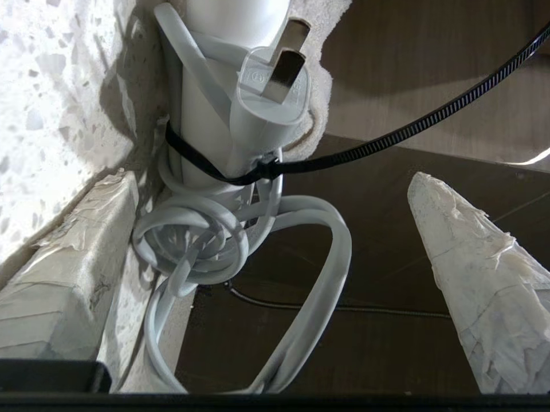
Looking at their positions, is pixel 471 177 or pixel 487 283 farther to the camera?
pixel 471 177

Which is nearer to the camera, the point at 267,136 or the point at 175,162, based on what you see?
the point at 267,136

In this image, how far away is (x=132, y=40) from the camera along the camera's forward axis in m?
0.116

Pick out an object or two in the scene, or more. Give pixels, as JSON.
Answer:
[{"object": "long black strap", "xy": [419, 126]}]

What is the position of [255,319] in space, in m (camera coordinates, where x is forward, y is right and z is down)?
(1.013, -0.056, 0.311)

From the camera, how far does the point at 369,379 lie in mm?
998

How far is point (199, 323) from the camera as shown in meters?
1.010

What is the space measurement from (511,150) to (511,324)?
0.339 m

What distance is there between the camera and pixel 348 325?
1.030m

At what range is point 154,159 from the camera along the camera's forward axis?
15.6 centimetres

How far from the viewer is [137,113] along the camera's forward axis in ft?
0.430

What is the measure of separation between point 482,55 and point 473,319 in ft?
1.284

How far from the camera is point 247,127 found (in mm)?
102

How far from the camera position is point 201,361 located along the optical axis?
990mm

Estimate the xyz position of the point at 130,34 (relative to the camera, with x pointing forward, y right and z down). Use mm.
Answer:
(115, -46, -55)

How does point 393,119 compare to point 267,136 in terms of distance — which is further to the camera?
point 393,119

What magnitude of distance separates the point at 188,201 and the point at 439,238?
0.088 metres

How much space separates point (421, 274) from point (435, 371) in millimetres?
477
